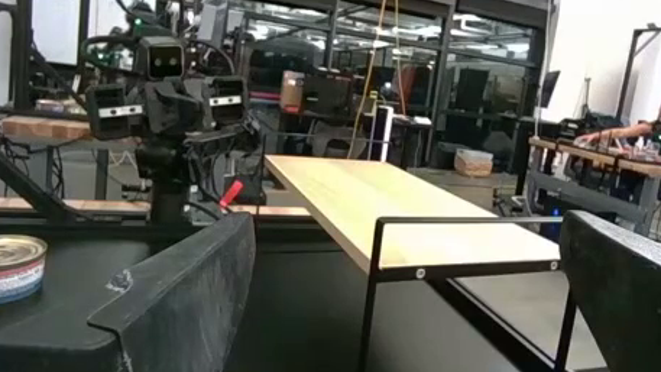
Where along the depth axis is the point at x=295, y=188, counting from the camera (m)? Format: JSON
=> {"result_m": 0.51}
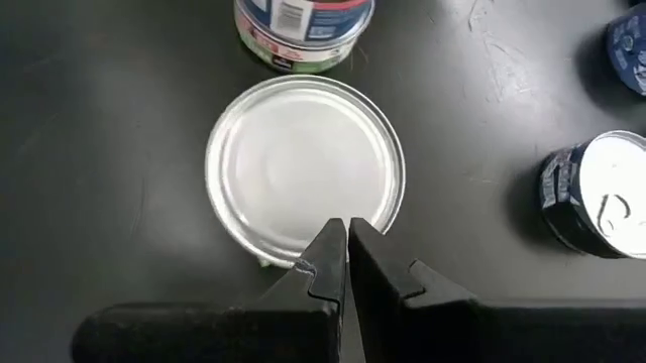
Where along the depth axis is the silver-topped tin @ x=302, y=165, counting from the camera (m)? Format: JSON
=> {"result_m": 0.14}
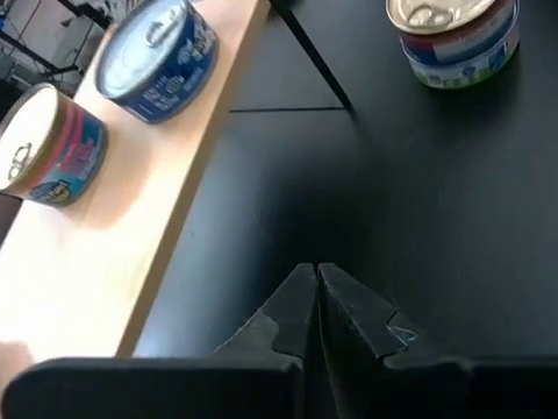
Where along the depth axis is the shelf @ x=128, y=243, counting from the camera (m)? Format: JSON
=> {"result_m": 0.23}
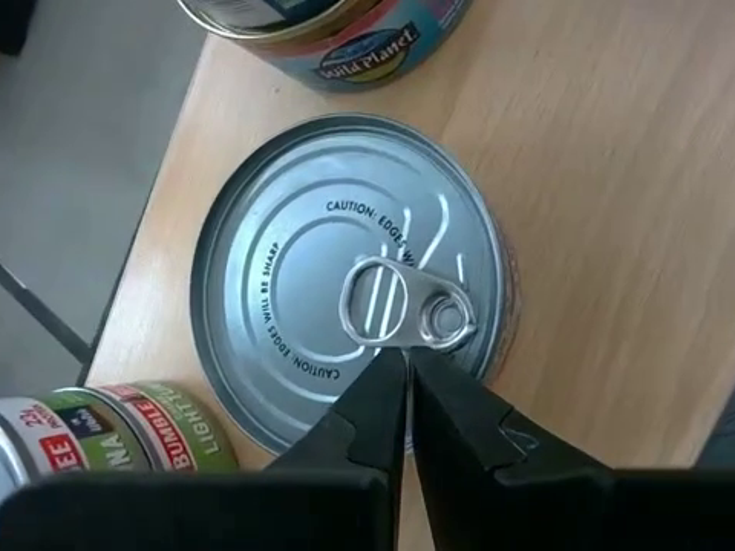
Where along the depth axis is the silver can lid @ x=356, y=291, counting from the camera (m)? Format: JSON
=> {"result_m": 0.12}
